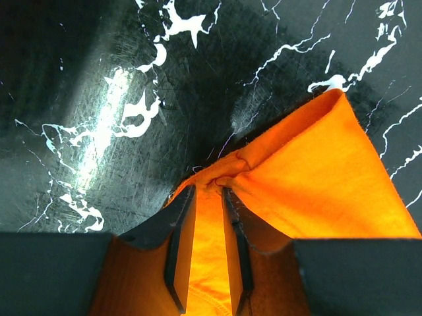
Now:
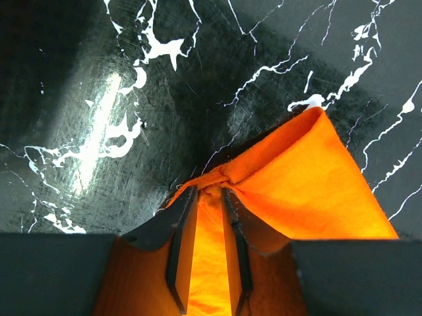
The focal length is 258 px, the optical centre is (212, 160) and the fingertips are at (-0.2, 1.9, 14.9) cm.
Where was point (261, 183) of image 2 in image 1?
[279, 165]
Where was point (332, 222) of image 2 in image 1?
[349, 209]
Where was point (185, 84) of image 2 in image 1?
[205, 62]
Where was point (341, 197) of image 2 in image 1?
[358, 183]
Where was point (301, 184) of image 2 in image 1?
[318, 168]
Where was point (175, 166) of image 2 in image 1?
[192, 147]
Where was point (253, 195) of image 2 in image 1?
[270, 180]
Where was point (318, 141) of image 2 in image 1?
[336, 123]
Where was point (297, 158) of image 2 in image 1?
[317, 140]
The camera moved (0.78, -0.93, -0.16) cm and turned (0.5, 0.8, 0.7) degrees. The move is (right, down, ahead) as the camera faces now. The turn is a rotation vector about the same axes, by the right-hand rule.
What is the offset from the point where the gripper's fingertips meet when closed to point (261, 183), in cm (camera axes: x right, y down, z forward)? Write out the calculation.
In image 1: (279, 165)
Lens distortion: small
Corrected for the turn = (279, 165) rotated by (-0.5, -0.8, -0.7) degrees = (275, 166)
Shift in y = 166 - 183 = -17 px
Pixels from centre = 166 - 160 = 6 px
Depth = (focal length * move down - pixels from centre * move ahead) / shift = (258 * (-0.93) - 6 * (-0.16)) / (-17) = (-239.94 - (-0.96)) / (-17) = -238.98 / (-17) = 14.1 cm
Right of the camera = (x - centre x) * depth / focal length = (261 - 212) * 14.1 / 258 = 2.7 cm
Down from the camera = (y - centre y) * depth / focal length = (183 - 160) * 14.1 / 258 = 1.3 cm
From the fingertips = (right, down, depth) - fingertips = (2.7, 1.3, 14.1) - (-0.2, 1.9, 14.9) = (2.9, -0.6, -0.8) cm
Between the fingers? maybe
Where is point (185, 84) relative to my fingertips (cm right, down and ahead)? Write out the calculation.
In image 1: (205, 62)
Lens distortion: small
Corrected for the turn = (205, 62) rotated by (-0.5, -0.8, -0.7) degrees = (200, 65)
Shift in y = 65 - 84 = -19 px
Pixels from centre = 65 - 160 = -95 px
Depth = (focal length * move down - pixels from centre * move ahead) / shift = (258 * (-0.93) - (-95) * (-0.16)) / (-19) = (-239.94 - 15.2) / (-19) = -255.14 / (-19) = 13.4 cm
Right of the camera = (x - centre x) * depth / focal length = (185 - 212) * 13.4 / 258 = -1.4 cm
Down from the camera = (y - centre y) * depth / focal length = (84 - 160) * 13.4 / 258 = -3.9 cm
From the fingertips = (right, down, depth) - fingertips = (-1.4, -3.9, 13.4) - (-0.2, 1.9, 14.9) = (-1.2, -5.8, -1.5) cm
Between the fingers? no
